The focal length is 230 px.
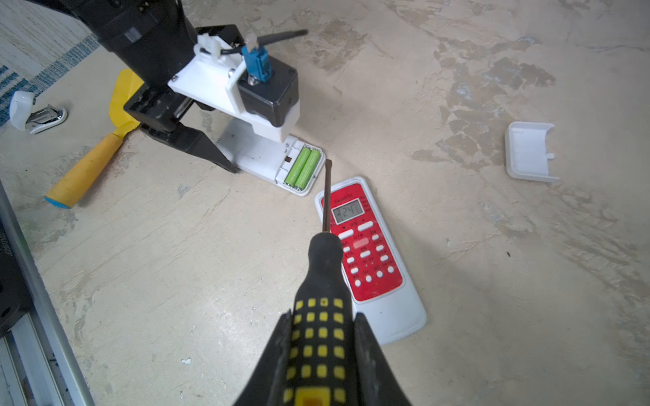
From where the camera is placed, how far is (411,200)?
224mm

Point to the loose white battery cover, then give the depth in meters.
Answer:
(528, 154), 0.217 meters

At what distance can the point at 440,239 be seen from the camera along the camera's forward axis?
20.8cm

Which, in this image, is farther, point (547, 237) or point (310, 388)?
point (547, 237)

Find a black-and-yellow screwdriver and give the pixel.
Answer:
[324, 281]

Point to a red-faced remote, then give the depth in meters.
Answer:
[373, 273], 0.191 meters

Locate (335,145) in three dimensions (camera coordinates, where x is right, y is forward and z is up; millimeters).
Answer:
(16, 260, 58)

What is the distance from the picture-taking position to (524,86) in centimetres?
24.7

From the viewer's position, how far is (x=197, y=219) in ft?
0.844

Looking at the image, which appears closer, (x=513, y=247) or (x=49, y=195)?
(x=513, y=247)

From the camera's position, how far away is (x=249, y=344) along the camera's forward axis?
204mm

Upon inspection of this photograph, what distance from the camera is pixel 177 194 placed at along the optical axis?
27.4cm

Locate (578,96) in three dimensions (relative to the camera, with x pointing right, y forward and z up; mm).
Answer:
(263, 234, 100)

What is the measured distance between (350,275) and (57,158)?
0.449m

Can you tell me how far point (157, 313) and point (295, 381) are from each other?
0.234m

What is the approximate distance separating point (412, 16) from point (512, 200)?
0.856ft

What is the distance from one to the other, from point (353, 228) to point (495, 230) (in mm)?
125

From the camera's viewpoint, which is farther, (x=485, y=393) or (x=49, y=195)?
(x=49, y=195)

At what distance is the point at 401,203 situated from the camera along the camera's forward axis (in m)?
0.225

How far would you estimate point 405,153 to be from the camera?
243mm

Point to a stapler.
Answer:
(40, 115)
